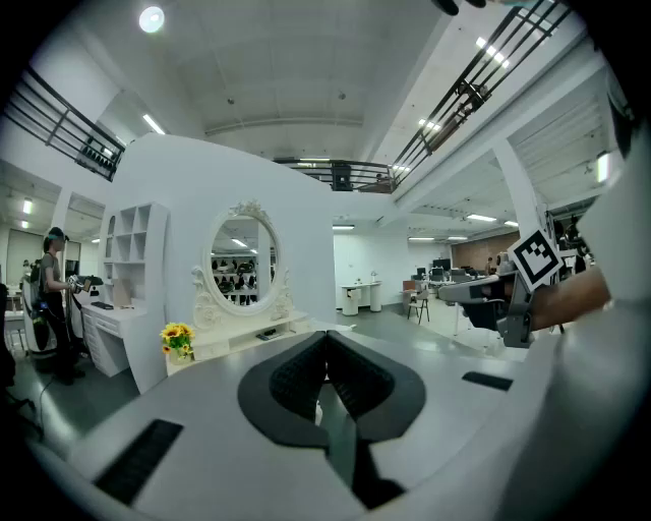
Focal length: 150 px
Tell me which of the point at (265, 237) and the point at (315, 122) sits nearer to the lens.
point at (265, 237)
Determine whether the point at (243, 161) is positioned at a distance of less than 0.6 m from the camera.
nope
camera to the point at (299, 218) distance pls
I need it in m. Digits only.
1.41
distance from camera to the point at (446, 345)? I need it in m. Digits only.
2.18
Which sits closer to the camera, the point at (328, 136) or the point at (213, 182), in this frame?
point at (213, 182)
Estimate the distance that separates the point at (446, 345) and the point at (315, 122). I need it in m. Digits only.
6.63
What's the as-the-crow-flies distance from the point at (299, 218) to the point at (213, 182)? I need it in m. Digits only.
1.00
